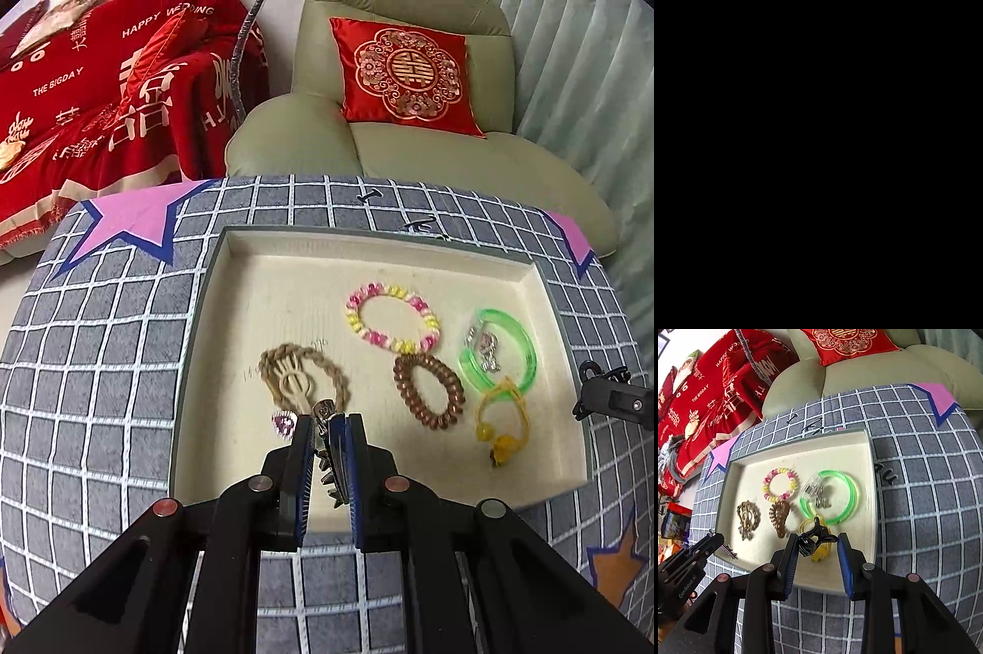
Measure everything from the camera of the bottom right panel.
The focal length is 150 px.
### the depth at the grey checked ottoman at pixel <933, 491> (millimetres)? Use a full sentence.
The grey checked ottoman at pixel <933, 491> lies at roughly 168 millimetres from the camera.

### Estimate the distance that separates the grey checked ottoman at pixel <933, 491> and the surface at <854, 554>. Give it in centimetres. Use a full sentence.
As the crow flies, the grey checked ottoman at pixel <933, 491> to the surface at <854, 554> is 16.0 centimetres.

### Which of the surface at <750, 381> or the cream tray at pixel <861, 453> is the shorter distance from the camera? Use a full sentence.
Out of the surface at <750, 381> and the cream tray at pixel <861, 453>, closest to the camera is the cream tray at pixel <861, 453>.

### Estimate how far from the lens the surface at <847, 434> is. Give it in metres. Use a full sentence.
The surface at <847, 434> appears at a camera distance of 0.211 metres.

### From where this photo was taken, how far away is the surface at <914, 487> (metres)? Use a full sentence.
The range from the camera to the surface at <914, 487> is 0.180 metres.

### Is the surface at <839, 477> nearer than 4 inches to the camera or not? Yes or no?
no

